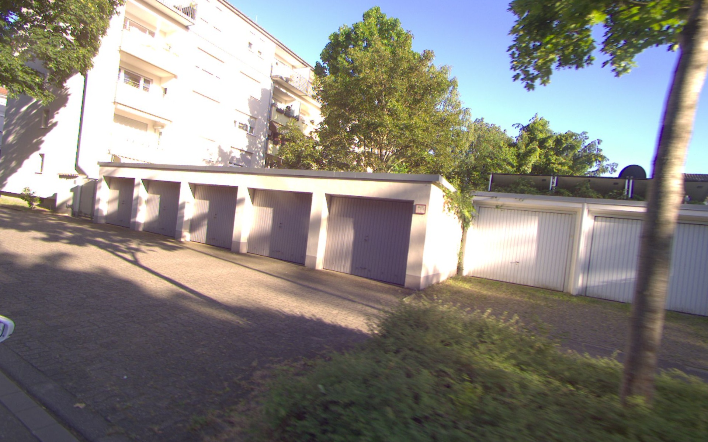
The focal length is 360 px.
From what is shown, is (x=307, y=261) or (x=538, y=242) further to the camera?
(x=538, y=242)

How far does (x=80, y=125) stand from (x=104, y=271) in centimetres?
1875

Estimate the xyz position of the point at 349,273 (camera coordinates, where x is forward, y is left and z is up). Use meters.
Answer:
(9.25, 0.17, -1.05)

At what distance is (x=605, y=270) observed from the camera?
9.55m

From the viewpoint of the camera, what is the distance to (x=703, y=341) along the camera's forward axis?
253 inches

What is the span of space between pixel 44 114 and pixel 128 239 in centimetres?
1858

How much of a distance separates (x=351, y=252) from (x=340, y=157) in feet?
25.1

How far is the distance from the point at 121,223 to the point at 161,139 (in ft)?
36.8

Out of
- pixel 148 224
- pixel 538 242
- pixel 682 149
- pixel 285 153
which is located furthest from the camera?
pixel 285 153

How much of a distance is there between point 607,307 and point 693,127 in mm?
7936

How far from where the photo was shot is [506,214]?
10782mm

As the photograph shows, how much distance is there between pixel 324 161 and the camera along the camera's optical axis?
54.4ft

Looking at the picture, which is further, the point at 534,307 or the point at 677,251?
the point at 534,307

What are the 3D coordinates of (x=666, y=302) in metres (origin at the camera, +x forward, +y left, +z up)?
(2.12, -1.81, -0.41)

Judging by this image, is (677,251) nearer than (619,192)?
Yes

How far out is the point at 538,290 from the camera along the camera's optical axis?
32.0ft

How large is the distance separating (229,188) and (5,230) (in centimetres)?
612

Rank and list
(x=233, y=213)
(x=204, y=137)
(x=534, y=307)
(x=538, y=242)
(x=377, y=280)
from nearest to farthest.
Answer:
1. (x=534, y=307)
2. (x=377, y=280)
3. (x=538, y=242)
4. (x=233, y=213)
5. (x=204, y=137)

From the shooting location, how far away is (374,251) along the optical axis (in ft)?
29.4

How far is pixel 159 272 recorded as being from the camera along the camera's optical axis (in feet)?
23.1

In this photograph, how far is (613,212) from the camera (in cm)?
952

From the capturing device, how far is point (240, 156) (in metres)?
28.5

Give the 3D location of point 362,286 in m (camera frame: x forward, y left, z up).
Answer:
(7.97, -0.15, -1.16)
